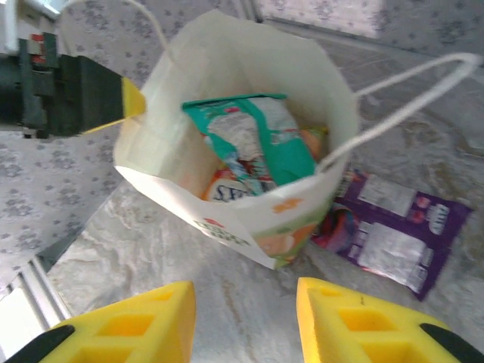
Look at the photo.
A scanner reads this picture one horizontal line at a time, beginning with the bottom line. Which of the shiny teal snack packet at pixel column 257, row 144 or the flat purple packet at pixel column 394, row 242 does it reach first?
the flat purple packet

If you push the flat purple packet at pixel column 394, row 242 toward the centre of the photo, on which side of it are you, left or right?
right

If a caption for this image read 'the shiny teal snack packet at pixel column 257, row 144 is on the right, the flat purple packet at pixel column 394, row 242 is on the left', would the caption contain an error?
yes

